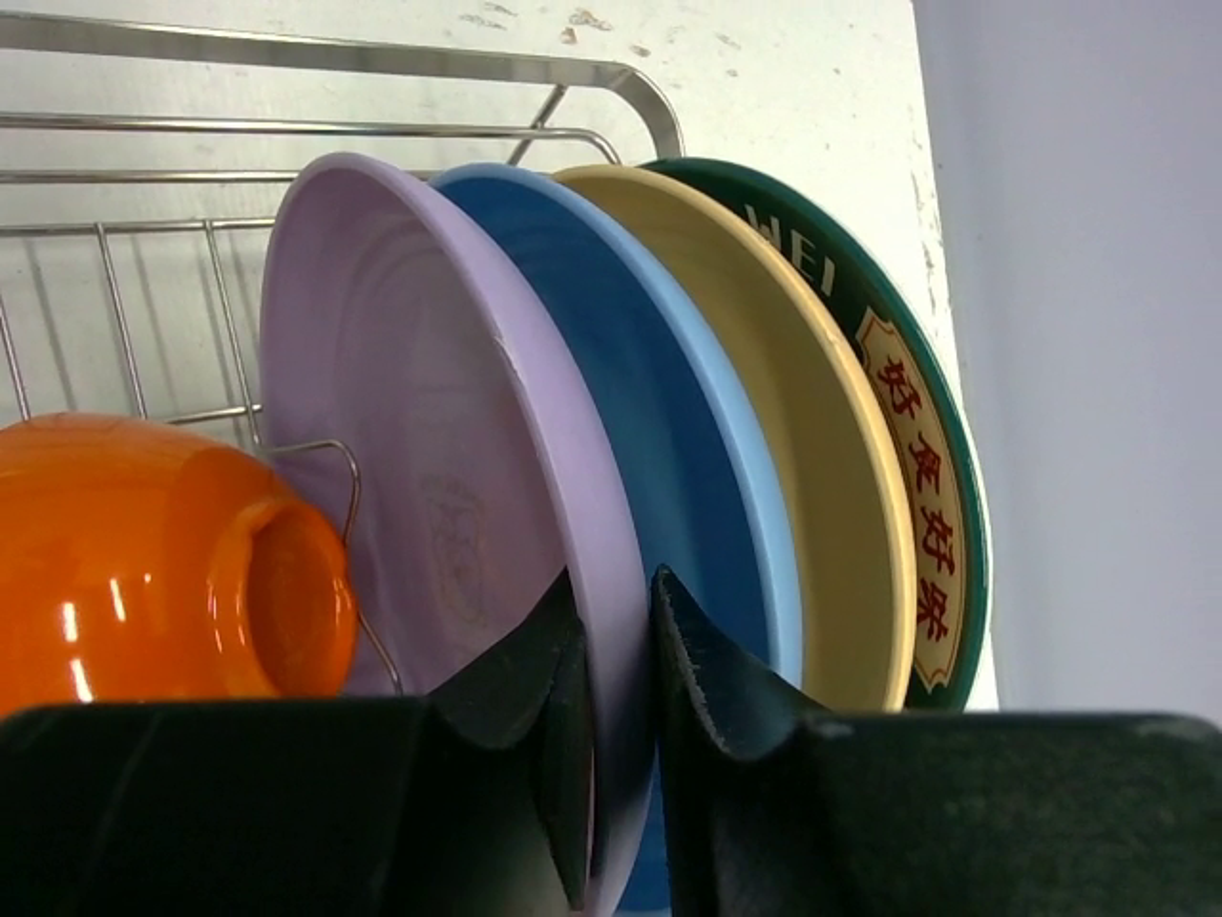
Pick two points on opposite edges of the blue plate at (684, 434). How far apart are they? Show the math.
True span ≈ 11.6 cm
Edge pixels: (525, 170), (801, 672)
Apparent span = √((801 − 525)² + (672 − 170)²) = 573 px
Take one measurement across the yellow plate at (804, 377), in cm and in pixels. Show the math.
True span ≈ 12.2 cm
Edge pixels: (661, 176), (908, 681)
Apparent span = √((908 − 661)² + (681 − 176)²) = 562 px
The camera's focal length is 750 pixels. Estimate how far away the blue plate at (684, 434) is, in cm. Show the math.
Distance from the camera = focal length × true span ÷ apparent span = 750 × 11.6 ÷ 573 = 15.2 cm
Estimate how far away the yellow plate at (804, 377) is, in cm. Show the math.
Distance from the camera = focal length × true span ÷ apparent span = 750 × 12.2 ÷ 562 = 16.3 cm
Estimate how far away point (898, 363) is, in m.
0.160
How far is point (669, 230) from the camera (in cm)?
17.1
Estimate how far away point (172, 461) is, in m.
0.181
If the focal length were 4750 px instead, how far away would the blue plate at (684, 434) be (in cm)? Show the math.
Distance from the camera = focal length × true span ÷ apparent span = 4750 × 11.6 ÷ 573 = 96.2 cm
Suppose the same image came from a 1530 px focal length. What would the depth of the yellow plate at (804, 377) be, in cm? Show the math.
Distance from the camera = focal length × true span ÷ apparent span = 1530 × 12.2 ÷ 562 = 33.2 cm
